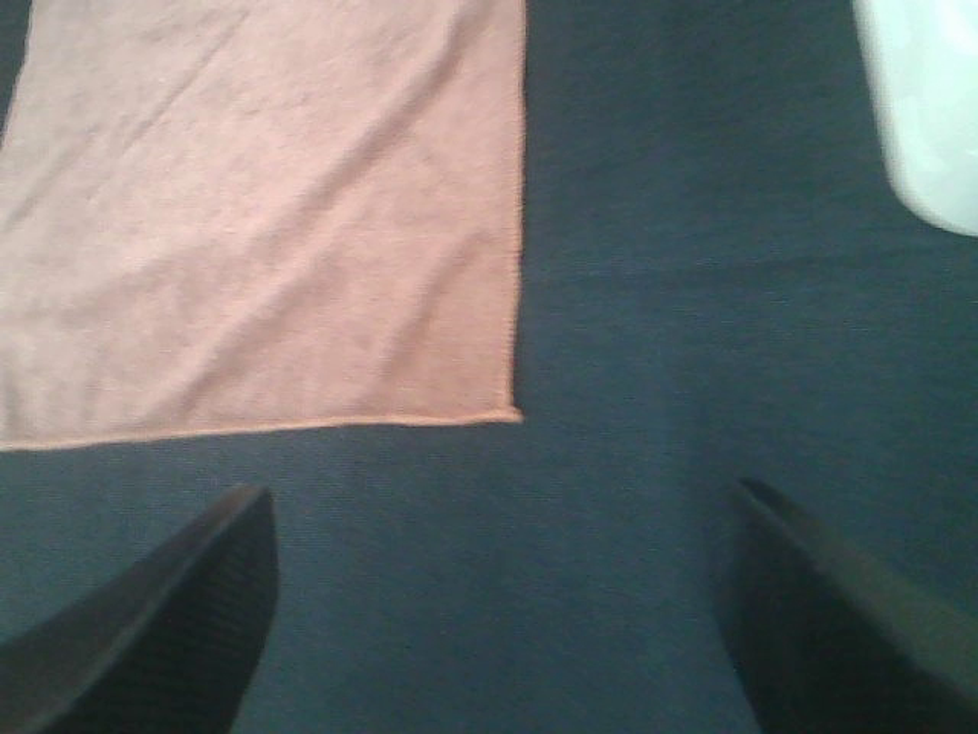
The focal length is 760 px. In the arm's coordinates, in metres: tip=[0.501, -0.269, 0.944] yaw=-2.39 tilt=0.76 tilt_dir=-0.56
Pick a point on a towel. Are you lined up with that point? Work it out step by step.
Towel: at (260, 194)
Where the gripper would land if lowered straight down: (599, 595)
Error right in the picture ≈ -0.172 m
Error up in the picture ≈ 0.209 m
Picture right, in the arm's axes = (cos(yaw), sin(yaw)) = (cos(-2.39), sin(-2.39)) = (-0.731, -0.683)
Picture up, in the arm's axes = (-sin(yaw), cos(yaw)) = (0.683, -0.731)
Move = error right × picture right + error up × picture up = -0.172 × (-0.731, -0.683) + 0.209 × (0.683, -0.731) = (0.268, -0.035) m
Target = tip + move = (0.501, -0.269) + (0.268, -0.035) = (0.769, -0.304) m
Length of the move = √(0.268² + (-0.035)²) = 0.270 m
Lined up (within 0.02 m)? 0.270 ≥ 0.02, so no
